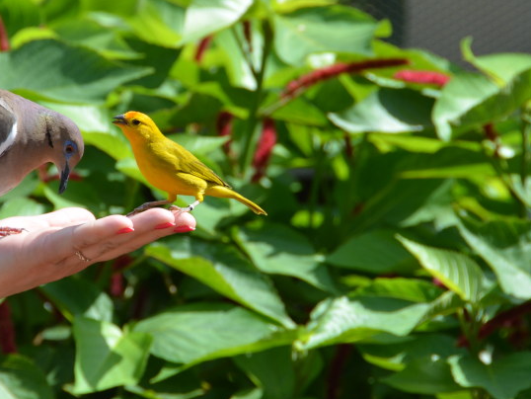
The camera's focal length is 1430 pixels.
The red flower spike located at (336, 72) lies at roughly 130 cm from the camera.
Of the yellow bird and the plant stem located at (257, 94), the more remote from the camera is the plant stem.
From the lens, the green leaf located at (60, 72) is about 124 cm away.
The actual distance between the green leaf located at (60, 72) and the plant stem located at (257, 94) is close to 19 cm.
